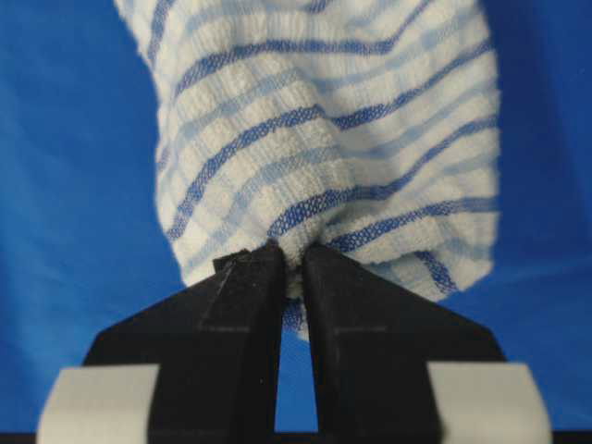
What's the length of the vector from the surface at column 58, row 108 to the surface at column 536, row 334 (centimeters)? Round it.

Approx. 23 cm

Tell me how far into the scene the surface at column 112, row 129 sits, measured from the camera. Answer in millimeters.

Approx. 256 mm

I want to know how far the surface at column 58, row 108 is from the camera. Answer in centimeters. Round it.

Approx. 26 cm

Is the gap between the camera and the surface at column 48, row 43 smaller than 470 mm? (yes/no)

Yes

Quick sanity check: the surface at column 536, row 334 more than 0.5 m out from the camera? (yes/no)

No

